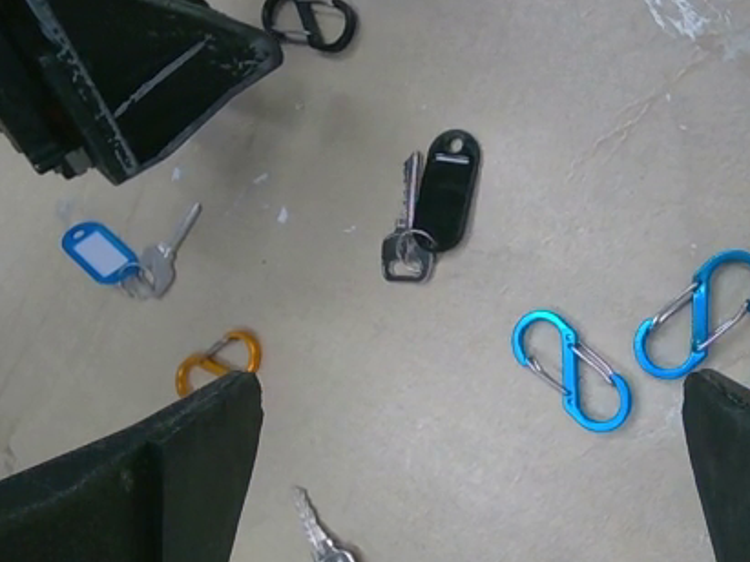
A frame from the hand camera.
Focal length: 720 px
(1) Suppose wrapping paper unrolled sideways across the frame reached the blue clip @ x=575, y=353 first and the orange S-clip second. Which edge, left or right, did it start at? Answer in JSON.
Solution: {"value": "right"}
(2) From the camera's view, to which side is the orange S-clip displaced from the gripper, right or left? Answer in JSON.
Solution: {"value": "left"}
(3) Dragging the blue clip to the left in the image: toward the centre or away from the centre? Answer in JSON.
Solution: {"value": "toward the centre"}
